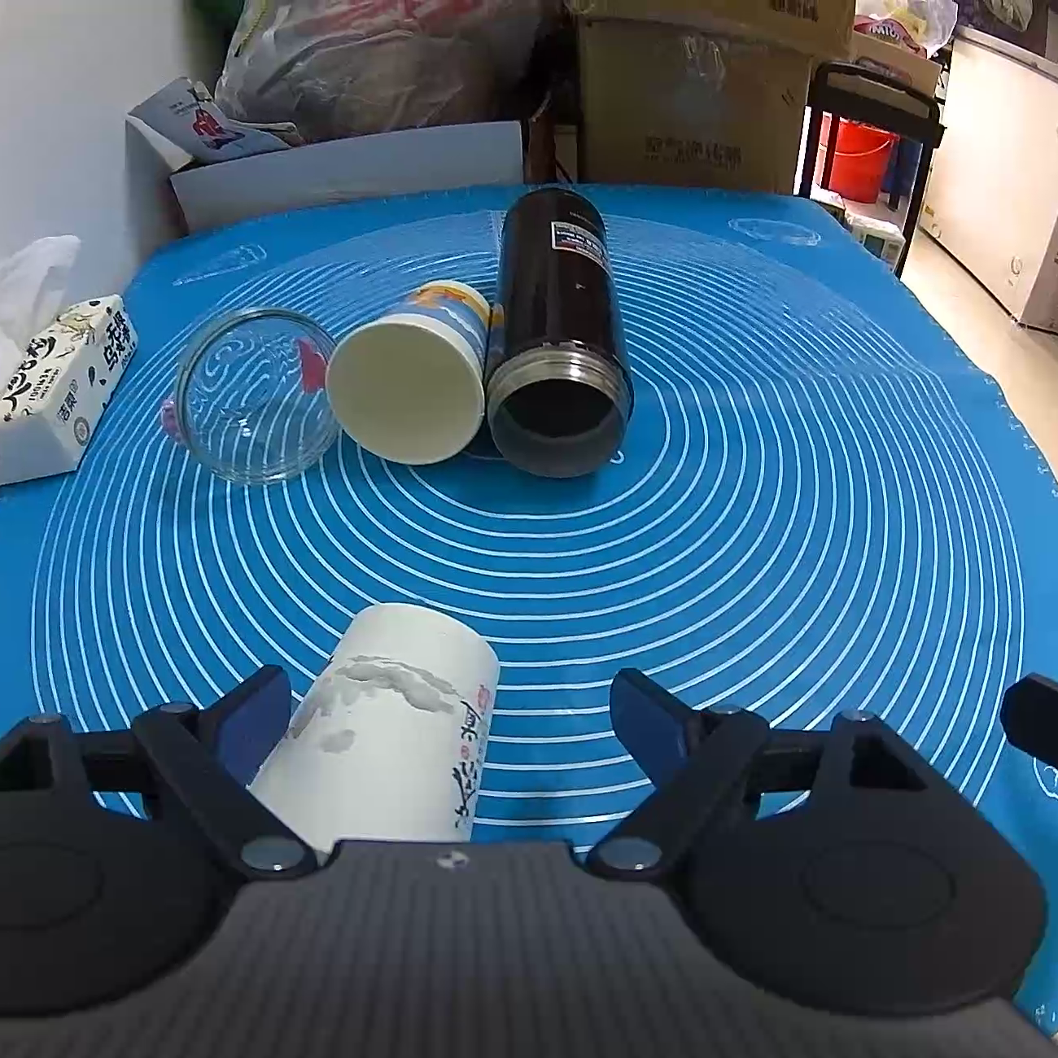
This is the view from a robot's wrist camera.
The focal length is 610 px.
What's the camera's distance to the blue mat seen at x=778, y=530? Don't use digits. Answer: Ten inches
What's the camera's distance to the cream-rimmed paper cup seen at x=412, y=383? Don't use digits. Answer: Ten inches
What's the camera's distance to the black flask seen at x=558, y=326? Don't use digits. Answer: Ten inches
